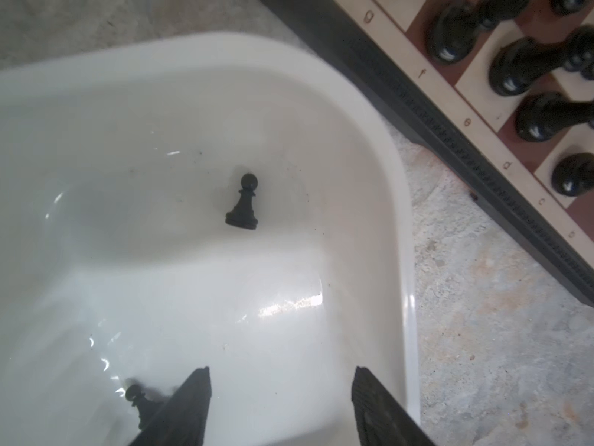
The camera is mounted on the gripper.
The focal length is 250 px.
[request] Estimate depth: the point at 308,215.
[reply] Somewhere near 5.4 inches.
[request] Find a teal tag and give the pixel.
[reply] I don't see the teal tag anywhere in the frame.
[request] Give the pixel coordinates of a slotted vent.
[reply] I don't see the slotted vent anywhere in the frame.
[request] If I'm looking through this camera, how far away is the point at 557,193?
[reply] Somewhere near 5.5 inches.
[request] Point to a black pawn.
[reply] 243,203
